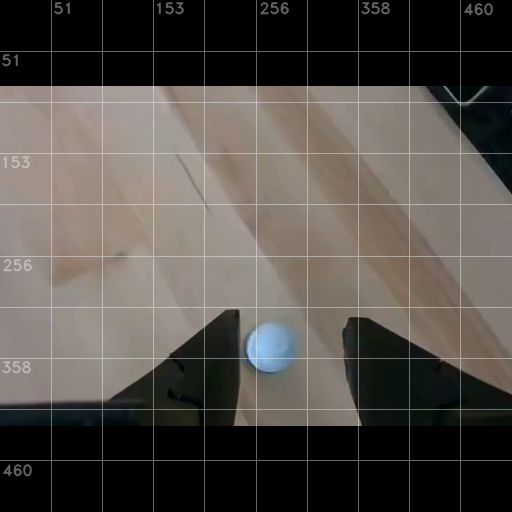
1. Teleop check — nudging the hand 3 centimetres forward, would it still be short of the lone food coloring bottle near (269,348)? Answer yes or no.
no
